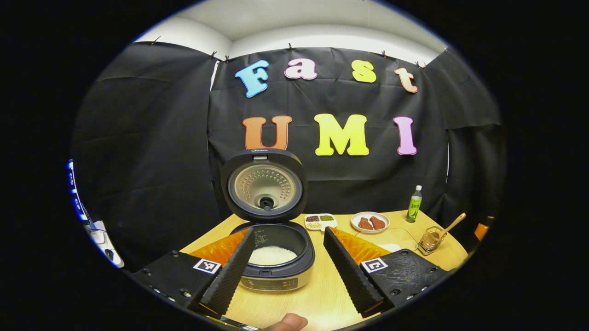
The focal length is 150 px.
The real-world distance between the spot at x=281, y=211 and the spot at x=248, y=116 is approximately seventy-three centimetres.
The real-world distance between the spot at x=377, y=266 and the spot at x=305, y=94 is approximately ninety-four centimetres.
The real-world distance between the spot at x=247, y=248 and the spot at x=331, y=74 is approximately one hundred three centimetres.
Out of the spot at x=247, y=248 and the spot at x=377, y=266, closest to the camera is the spot at x=377, y=266.
